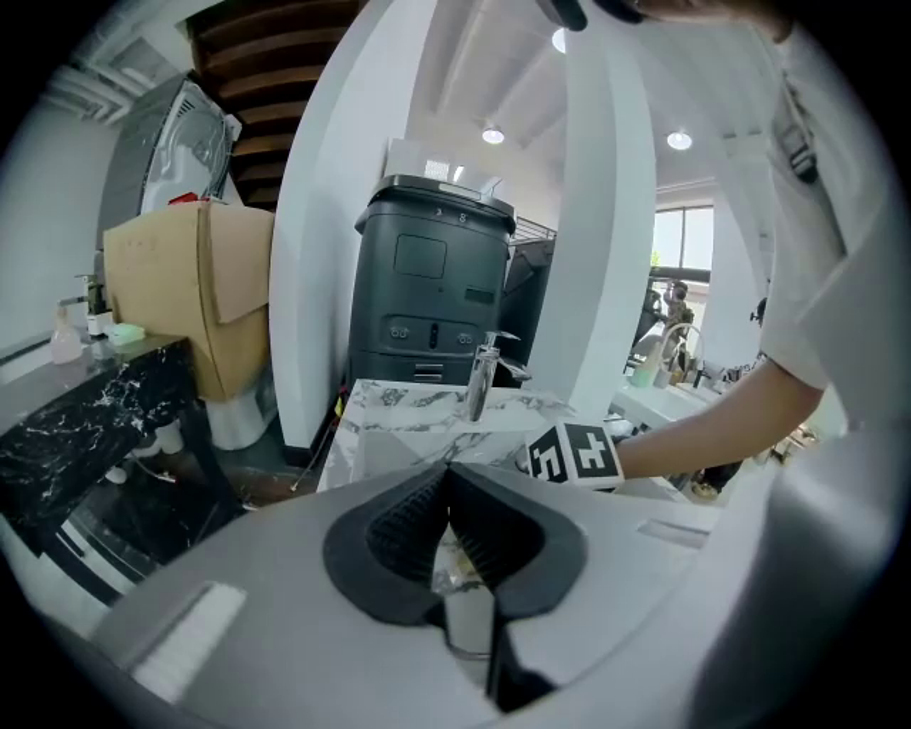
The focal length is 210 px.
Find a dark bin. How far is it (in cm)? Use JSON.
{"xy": [427, 285], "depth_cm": 66.3}
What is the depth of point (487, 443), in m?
0.39
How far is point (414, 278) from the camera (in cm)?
64.7
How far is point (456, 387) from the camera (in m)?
0.44
